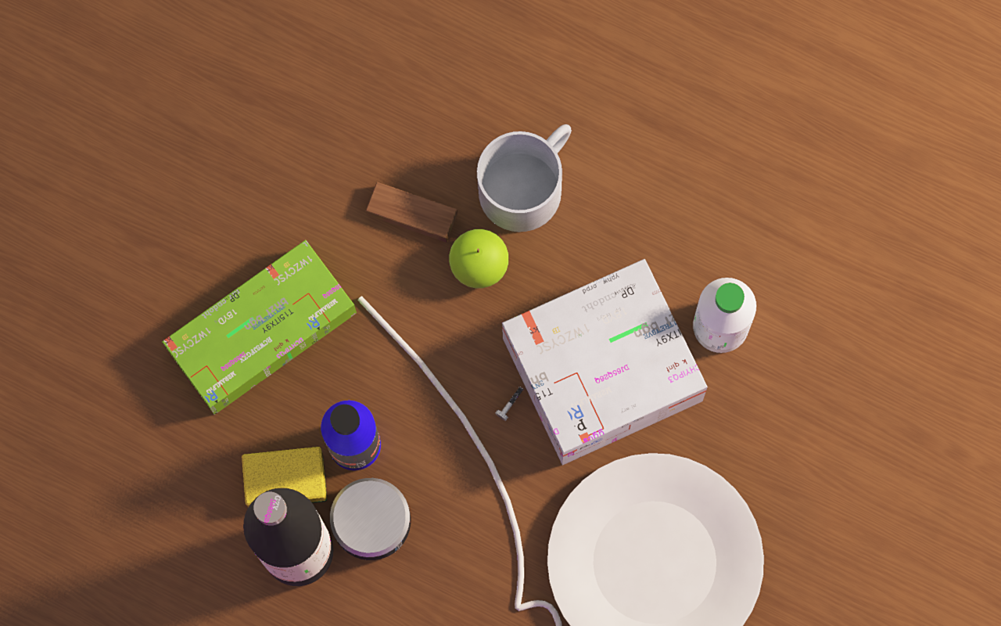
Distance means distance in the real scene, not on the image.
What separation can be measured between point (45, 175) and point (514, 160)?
0.522m

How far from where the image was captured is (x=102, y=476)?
2.705 m

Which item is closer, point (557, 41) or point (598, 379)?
point (598, 379)

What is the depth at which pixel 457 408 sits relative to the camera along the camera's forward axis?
8.895 ft

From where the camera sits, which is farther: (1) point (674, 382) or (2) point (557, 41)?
(2) point (557, 41)

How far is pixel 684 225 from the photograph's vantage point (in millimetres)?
2762

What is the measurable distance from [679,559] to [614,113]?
0.505 m

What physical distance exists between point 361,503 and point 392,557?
2.80 inches

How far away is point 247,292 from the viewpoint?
8.885ft

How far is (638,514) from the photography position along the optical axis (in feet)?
8.805

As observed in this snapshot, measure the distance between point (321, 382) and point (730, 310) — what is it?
18.03 inches

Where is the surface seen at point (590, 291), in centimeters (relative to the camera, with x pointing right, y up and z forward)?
(9.5, 2.3, 266.5)

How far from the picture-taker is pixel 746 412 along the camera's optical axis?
2.712 m

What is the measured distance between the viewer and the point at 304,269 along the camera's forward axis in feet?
8.902

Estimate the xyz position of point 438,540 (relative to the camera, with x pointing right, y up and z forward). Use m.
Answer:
(-0.067, -0.244, 2.684)

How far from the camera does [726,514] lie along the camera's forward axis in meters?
2.673

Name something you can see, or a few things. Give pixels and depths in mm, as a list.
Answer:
- mug (522, 178): 2772 mm
- plate (655, 547): 2675 mm
